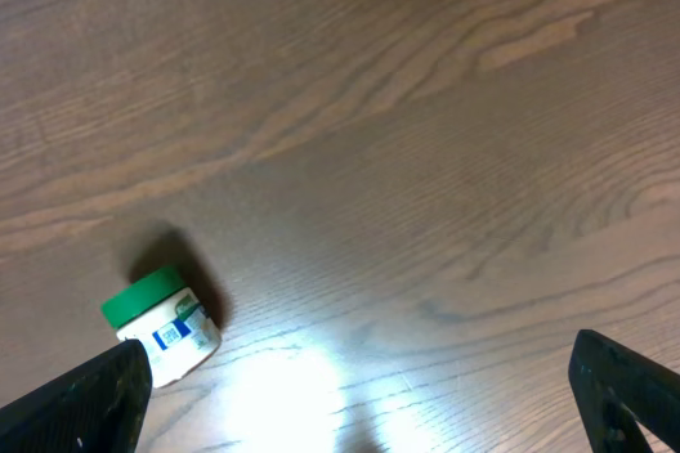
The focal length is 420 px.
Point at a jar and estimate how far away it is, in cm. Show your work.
Pixel: (156, 315)
Endpoints: (133, 285), (194, 367)
Apparent span = sqrt((194 - 133)**2 + (367 - 285)**2) = 102 px
True span ~ 8.2 cm
Depth = focal length * true span / apparent span = 420 * 8.2 / 102 = 33.8 cm
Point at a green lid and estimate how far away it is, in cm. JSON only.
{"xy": [159, 285], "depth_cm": 33.8}
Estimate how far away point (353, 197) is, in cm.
39.1
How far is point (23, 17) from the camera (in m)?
0.37
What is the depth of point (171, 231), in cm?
38.7
